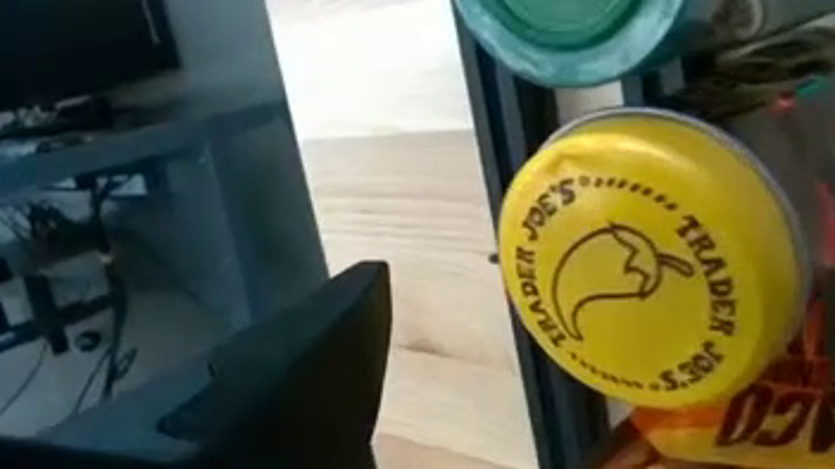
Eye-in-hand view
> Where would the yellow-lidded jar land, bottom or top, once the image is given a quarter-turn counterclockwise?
top
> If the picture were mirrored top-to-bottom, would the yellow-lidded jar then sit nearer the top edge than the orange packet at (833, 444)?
no
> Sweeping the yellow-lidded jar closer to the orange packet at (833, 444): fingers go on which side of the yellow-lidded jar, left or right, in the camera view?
left
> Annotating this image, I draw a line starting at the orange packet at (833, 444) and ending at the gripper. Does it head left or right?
left
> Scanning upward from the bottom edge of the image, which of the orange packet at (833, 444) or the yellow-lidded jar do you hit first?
the orange packet
